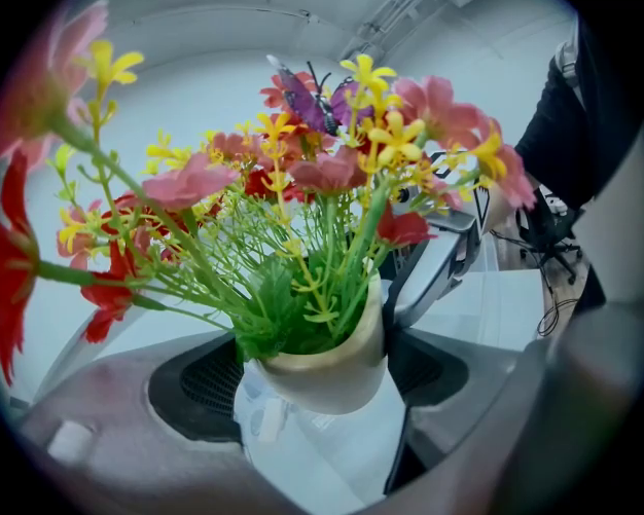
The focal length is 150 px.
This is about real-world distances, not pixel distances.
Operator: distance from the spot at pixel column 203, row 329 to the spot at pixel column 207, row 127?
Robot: 112.9 cm.
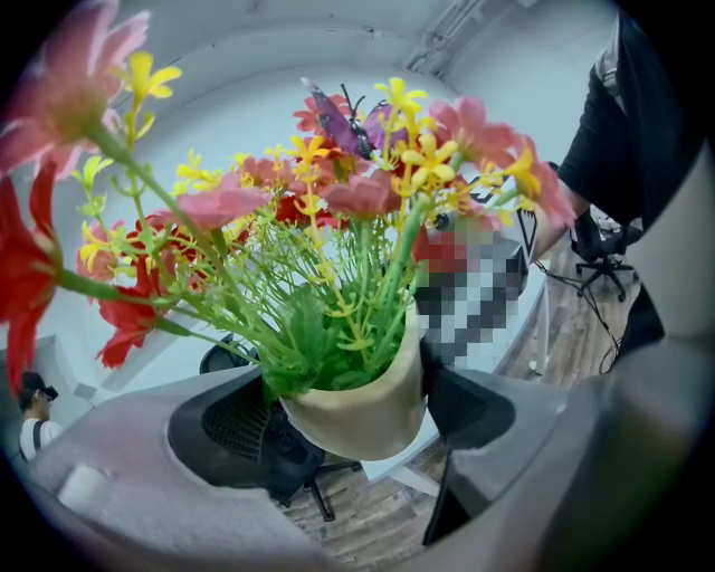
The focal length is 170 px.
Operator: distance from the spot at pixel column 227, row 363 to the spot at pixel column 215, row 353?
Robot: 8.2 cm.
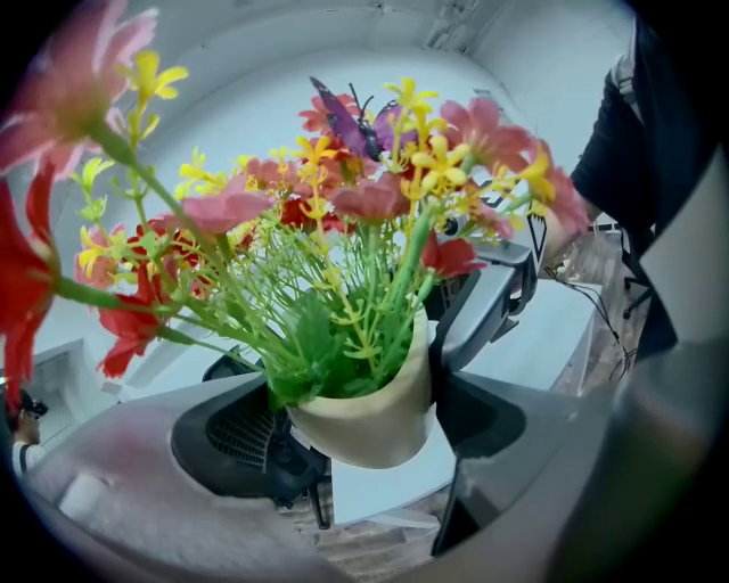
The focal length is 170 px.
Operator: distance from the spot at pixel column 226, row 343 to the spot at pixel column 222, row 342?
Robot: 3.1 cm.
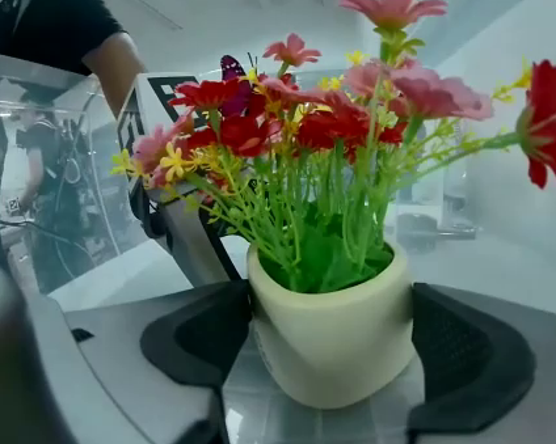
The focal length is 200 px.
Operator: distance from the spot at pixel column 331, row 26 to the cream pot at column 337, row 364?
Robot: 332.2 cm.
